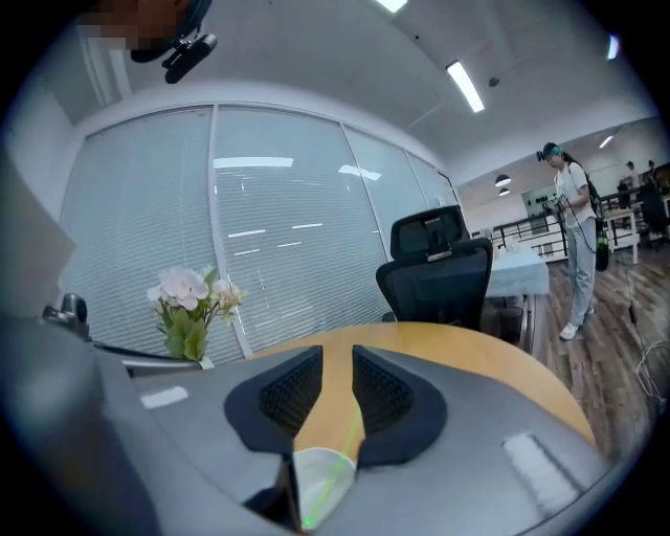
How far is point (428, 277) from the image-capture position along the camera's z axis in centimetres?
58.7

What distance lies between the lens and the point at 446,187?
8.523ft

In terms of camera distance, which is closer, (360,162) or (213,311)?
(213,311)

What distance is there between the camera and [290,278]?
31.98 inches

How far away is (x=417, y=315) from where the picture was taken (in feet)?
2.240

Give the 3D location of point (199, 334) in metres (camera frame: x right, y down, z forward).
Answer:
(-0.179, 0.088, 0.163)

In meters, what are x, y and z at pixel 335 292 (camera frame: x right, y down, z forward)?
(0.002, 0.146, 0.939)

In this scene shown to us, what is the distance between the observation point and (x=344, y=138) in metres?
1.211

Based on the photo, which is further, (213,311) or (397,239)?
(397,239)

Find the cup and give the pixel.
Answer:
(310, 471)

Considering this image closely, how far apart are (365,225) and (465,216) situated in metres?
3.887

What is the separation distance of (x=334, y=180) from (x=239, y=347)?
3.870ft

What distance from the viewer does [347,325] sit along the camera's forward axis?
3.111ft

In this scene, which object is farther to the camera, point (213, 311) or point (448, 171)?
point (448, 171)

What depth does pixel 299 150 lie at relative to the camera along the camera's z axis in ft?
3.115

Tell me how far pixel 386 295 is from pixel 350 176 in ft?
3.213

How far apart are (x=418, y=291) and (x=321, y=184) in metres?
0.883

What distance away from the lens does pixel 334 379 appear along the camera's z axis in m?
0.391
